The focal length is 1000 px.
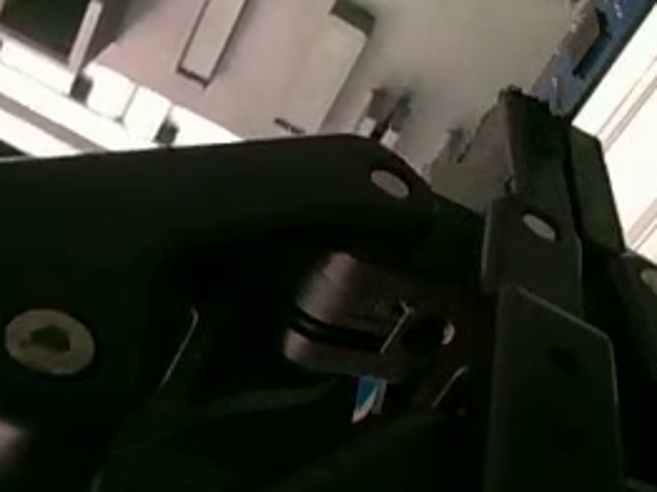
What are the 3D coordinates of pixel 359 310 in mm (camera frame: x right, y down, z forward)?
(4, 7, 113)

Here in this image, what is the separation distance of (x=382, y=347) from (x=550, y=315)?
0.022 meters

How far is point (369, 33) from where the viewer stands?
1.275 ft

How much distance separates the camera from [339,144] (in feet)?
0.393

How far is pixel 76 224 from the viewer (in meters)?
0.091

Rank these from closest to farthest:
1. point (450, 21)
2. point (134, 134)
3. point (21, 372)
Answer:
point (21, 372) → point (450, 21) → point (134, 134)

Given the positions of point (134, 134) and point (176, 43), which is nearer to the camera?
point (176, 43)

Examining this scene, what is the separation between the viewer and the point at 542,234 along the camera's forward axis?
12.2 centimetres

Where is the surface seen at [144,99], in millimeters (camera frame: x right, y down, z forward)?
(-77, -62, 436)

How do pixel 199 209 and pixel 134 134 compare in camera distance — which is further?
pixel 134 134

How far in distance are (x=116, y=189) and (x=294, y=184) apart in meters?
0.020

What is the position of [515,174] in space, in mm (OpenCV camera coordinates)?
(26, -10, 137)

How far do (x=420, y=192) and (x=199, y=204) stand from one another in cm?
3.0

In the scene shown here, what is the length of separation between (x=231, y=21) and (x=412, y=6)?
0.070m

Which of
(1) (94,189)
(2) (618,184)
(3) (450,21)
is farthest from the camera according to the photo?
(2) (618,184)

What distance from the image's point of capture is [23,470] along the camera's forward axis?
75 mm

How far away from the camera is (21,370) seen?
0.075m

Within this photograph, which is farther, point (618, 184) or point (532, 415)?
point (618, 184)

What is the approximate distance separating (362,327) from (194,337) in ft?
0.063

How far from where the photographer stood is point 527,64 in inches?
15.27

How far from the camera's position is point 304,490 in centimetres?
7.8

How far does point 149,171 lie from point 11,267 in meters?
0.021

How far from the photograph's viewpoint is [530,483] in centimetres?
7.8
